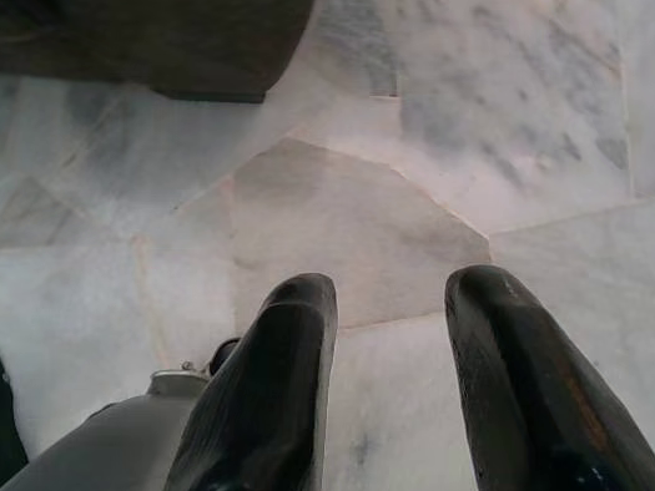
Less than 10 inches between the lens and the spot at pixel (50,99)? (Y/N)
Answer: N.
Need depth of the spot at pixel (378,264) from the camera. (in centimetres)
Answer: 64.9 centimetres.
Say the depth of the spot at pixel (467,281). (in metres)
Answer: 0.091 metres.
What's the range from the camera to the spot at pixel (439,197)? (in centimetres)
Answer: 66.1 centimetres.
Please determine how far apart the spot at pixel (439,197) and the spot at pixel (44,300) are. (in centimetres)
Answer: 51.0 centimetres.
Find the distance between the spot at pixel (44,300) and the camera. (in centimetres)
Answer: 62.6 centimetres.
